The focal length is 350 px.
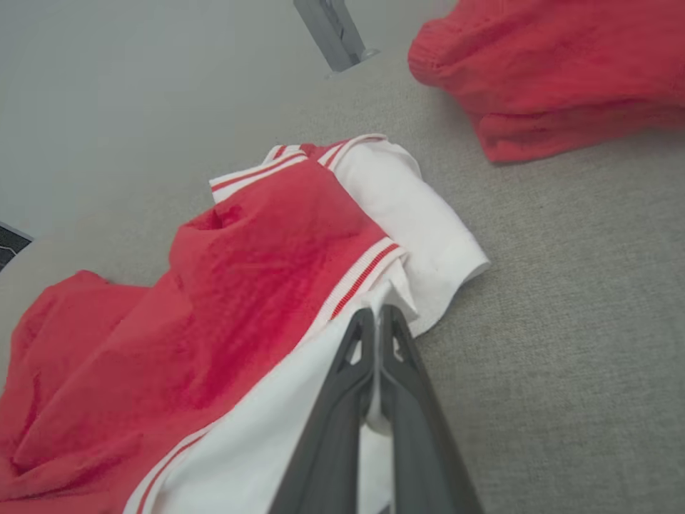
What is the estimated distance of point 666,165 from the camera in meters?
0.14

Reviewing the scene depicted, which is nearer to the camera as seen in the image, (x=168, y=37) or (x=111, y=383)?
(x=111, y=383)

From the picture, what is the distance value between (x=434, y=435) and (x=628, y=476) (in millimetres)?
98

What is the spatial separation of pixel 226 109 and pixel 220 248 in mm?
623

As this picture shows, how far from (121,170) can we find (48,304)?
0.67 m

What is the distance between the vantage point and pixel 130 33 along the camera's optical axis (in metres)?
0.59

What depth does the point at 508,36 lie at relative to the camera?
15.5 centimetres

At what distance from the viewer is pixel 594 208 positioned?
0.484 ft

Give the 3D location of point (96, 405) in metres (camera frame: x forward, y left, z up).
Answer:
(0.186, 0.124, -0.075)

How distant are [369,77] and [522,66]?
0.630 feet

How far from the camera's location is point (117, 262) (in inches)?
13.70

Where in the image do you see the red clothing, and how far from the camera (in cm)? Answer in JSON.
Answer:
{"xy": [614, 65], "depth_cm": 13.2}

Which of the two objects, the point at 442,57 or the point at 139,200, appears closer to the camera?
the point at 442,57

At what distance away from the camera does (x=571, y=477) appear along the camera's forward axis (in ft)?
0.37

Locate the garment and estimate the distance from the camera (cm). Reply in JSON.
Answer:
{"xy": [257, 286], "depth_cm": 17.0}

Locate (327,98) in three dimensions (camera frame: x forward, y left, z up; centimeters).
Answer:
(33.6, 1.3, 15.0)

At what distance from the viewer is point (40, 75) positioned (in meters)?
0.65

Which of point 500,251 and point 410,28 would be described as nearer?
point 500,251

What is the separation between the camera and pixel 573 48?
0.14 meters
